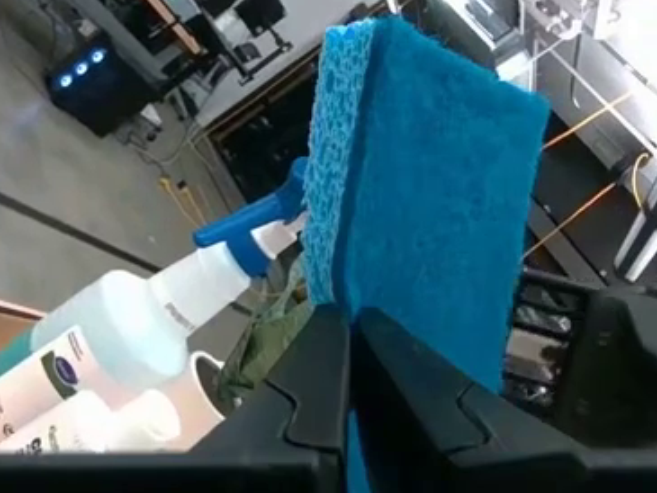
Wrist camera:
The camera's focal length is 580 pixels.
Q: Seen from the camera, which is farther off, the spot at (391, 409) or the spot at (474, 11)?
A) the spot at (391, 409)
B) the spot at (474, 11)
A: B) the spot at (474, 11)
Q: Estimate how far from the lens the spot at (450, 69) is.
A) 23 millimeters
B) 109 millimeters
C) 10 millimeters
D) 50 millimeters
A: B) 109 millimeters
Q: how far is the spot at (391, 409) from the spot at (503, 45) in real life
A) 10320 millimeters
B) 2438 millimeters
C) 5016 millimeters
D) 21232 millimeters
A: C) 5016 millimeters
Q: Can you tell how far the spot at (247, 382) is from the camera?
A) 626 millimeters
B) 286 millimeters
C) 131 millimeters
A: A) 626 millimeters
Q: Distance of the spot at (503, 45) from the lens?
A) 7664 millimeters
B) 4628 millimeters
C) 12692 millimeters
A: B) 4628 millimeters
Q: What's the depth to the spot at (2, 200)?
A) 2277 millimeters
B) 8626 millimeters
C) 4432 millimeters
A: A) 2277 millimeters
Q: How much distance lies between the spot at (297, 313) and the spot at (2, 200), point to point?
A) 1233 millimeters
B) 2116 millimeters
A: B) 2116 millimeters
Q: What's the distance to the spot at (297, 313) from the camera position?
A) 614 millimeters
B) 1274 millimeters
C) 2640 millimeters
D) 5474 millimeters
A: A) 614 millimeters
